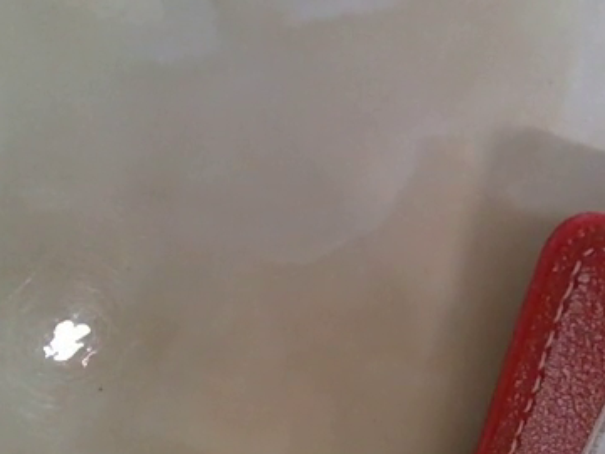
[request] Quick one: depth of the surface at (253,7), in centimetres? Return JSON.
[reply] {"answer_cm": 6.5}
[request] how far away is the surface at (14,314) from the camera in this shot
(Unit: centimetres) Return JSON.
[reply] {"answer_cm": 7.4}
[request] What's the distance from my viewpoint to the surface at (466,141), in centimetres? Return JSON.
[reply] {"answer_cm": 6.8}
[request] Give the depth of the surface at (527,361) relative to the camera. (Unit: centimetres) Return JSON.
[reply] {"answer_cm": 7.4}
